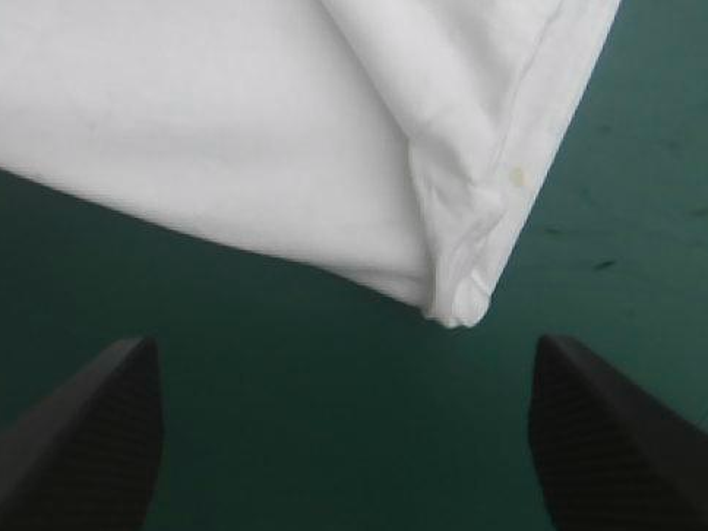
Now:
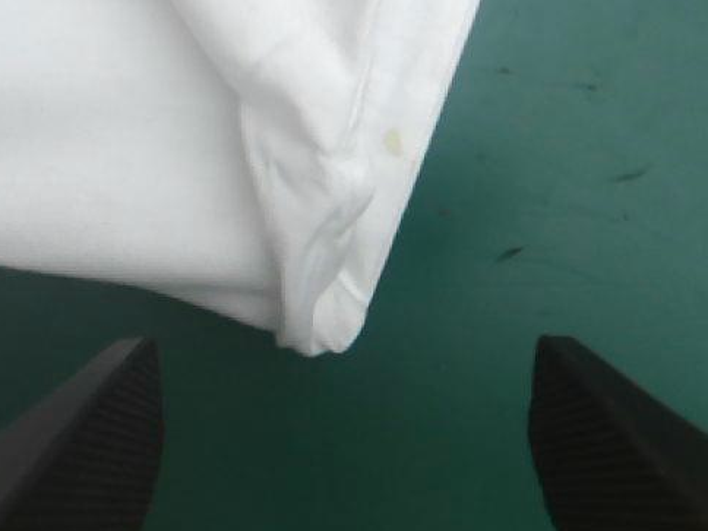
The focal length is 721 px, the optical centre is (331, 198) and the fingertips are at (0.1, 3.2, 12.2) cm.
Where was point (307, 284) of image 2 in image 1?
[453, 274]
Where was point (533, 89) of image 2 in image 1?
[628, 143]
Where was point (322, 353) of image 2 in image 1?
[457, 326]
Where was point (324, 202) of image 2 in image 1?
[470, 217]
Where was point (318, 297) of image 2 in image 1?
[457, 285]
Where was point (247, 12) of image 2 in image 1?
[424, 86]
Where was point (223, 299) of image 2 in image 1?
[385, 282]
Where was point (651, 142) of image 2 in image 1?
out of view
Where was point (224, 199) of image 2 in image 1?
[396, 209]
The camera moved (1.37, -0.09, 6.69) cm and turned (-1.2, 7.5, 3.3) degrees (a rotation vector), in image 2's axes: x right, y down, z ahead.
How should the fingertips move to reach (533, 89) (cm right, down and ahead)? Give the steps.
Same point in image 1: (628, 143)
Lens distortion: small
Corrected for the turn = (628, 143) rotated by (1.2, -7.5, -3.3) degrees = (519, 117)
Disparity in y = 117 - 89 = 28 px
Pixels from centre = 117 - 198 = -81 px
Depth = (focal length * move down - pixels from centre * move ahead) / disparity = (721 * (-0.09) - (-81) * 6.69) / 28 = (-64.89 - (-541.89)) / 28 = 477 / 28 = 17.0 cm
Right of the camera = (x - centre x) * depth / focal length = (533 - 331) * 17.0 / 721 = 4.8 cm
Down from the camera = (y - centre y) * depth / focal length = (89 - 198) * 17.0 / 721 = -2.6 cm
Offset = (right, down, depth) - fingertips = (4.8, -2.6, 17.0) - (0.1, 3.2, 12.2) = (4.7, -5.8, 4.8) cm
If I closed now, would that point be between the fingertips? no
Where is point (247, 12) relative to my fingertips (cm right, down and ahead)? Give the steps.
Same point in image 1: (424, 86)
Lens distortion: small
Corrected for the turn = (424, 86) rotated by (1.2, -7.5, -3.3) degrees = (322, 69)
Disparity in x = 322 - 247 = 75 px
Pixels from centre = 322 - 331 = -9 px
Depth = (focal length * move right - pixels from centre * move ahead) / disparity = (721 * 1.37 - (-9) * 6.69) / 75 = (987.77 - (-60.21)) / 75 = 1047.98 / 75 = 14.0 cm
Right of the camera = (x - centre x) * depth / focal length = (247 - 331) * 14.0 / 721 = -1.6 cm
Down from the camera = (y - centre y) * depth / focal length = (12 - 198) * 14.0 / 721 = -3.6 cm
Offset = (right, down, depth) - fingertips = (-1.6, -3.6, 14.0) - (0.1, 3.2, 12.2) = (-1.7, -6.8, 1.8) cm
If I closed now, would that point be between the fingertips? no
